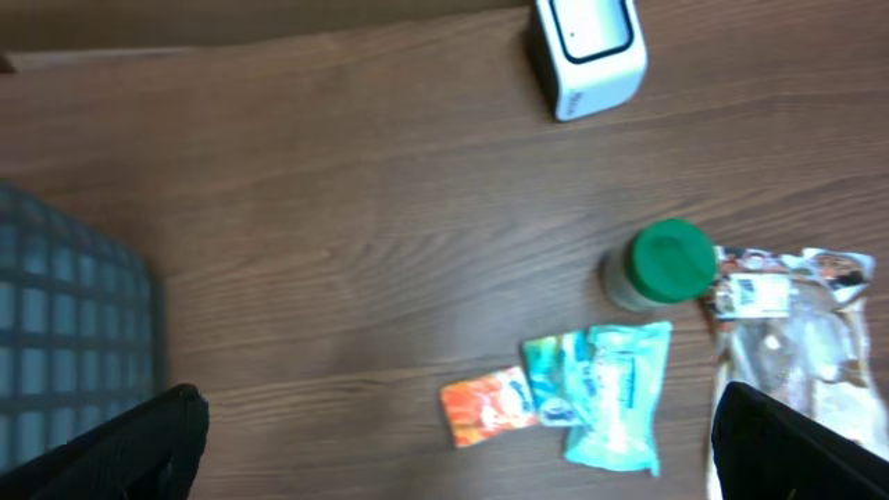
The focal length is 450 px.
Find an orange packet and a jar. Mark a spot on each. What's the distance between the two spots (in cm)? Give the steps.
Orange packet: at (489, 403), depth ≈ 38.0 cm
Jar: at (659, 272), depth ≈ 34.9 cm
Gap across the image ≈ 17.0 cm
Depth gap = 38.0 − 34.9 = 3.1 cm
Distance = √(gap across the image² + depth gap²) = √(17.0² + 3.1²) = 17.3 cm
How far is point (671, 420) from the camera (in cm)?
40.2
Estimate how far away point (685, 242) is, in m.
0.354
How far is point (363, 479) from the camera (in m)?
0.395
